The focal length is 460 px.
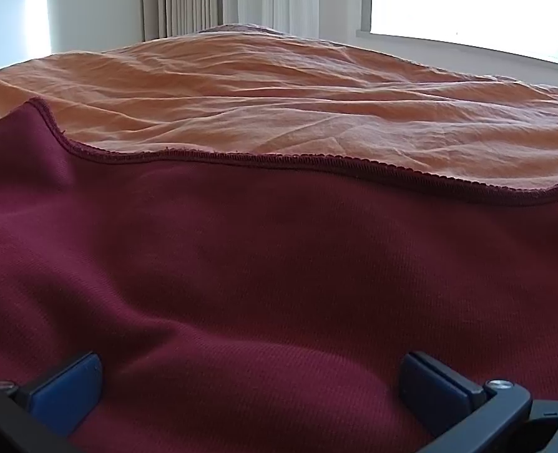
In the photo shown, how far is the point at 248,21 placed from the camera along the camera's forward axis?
8.470ft

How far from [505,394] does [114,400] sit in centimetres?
10.8

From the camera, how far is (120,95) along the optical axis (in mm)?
505

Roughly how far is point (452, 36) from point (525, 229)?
300.2 centimetres

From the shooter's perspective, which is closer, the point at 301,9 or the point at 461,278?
the point at 461,278

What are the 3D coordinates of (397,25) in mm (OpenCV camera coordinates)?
(773, -1298, 2720)

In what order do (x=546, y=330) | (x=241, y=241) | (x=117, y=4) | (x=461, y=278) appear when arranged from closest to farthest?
(x=546, y=330) → (x=461, y=278) → (x=241, y=241) → (x=117, y=4)

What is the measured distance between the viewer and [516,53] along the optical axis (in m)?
2.267

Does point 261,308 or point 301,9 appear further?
point 301,9

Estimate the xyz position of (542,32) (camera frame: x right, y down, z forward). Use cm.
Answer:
(184.5, -136.1, 263.3)

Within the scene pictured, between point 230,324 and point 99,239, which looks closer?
point 230,324

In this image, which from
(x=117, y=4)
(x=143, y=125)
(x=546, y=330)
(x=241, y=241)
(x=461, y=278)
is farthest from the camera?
(x=117, y=4)

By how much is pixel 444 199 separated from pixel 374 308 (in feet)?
0.277

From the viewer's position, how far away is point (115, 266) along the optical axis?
18.5cm

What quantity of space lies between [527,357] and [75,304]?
0.529 feet

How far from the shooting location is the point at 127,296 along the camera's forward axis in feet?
0.556

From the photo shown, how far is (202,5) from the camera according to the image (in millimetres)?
2591

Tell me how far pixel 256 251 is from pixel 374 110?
0.855 ft

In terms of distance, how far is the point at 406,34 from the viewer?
2.580 meters

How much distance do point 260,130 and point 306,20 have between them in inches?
94.94

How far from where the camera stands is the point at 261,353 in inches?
5.42

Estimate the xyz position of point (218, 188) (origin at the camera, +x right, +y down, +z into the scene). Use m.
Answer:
(-0.030, -0.019, 0.231)

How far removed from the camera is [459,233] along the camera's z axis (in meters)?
0.199
